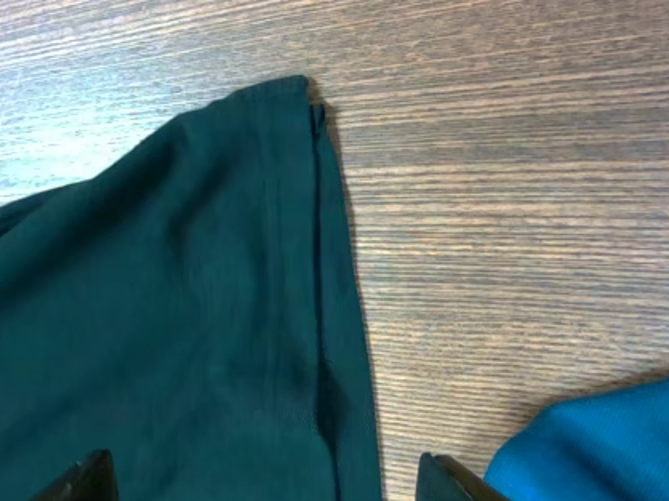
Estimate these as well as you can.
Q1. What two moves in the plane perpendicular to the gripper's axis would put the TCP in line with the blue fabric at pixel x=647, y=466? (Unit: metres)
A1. right: 0.105, down: 0.036

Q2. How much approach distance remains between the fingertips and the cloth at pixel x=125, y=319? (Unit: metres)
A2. 0.118

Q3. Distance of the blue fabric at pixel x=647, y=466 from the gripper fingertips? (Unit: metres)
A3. 0.118

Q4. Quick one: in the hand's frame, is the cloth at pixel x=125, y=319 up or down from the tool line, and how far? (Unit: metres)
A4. down: 0.031

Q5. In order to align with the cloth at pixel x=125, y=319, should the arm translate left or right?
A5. left

